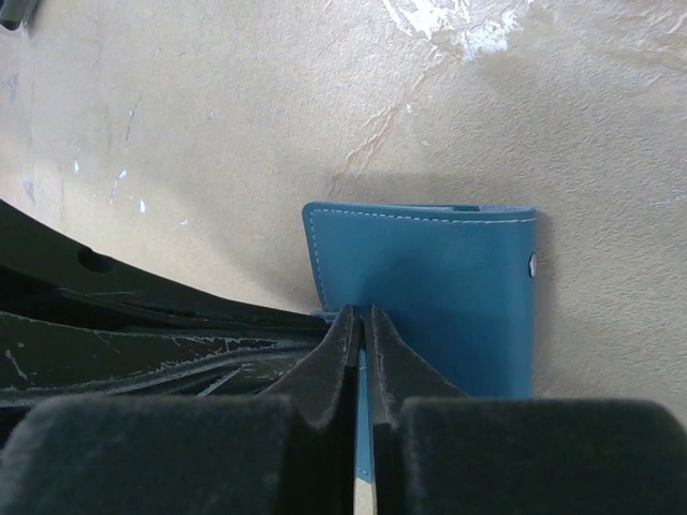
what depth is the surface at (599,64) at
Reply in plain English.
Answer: I'd say 10.9 centimeters.
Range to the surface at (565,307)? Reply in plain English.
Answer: Its depth is about 12.8 centimeters.
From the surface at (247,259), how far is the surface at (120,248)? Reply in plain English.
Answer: About 11.6 centimeters.
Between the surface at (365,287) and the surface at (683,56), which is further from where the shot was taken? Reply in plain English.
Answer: I'd go with the surface at (365,287).
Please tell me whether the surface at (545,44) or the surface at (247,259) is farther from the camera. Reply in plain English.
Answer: The surface at (247,259) is more distant.
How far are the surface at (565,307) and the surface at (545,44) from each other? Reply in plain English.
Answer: My estimate is 7.0 centimeters.
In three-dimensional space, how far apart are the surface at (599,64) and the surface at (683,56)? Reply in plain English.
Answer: I'd say 1.7 centimeters.
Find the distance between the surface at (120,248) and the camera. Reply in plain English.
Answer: Roughly 28.4 centimeters from the viewpoint.
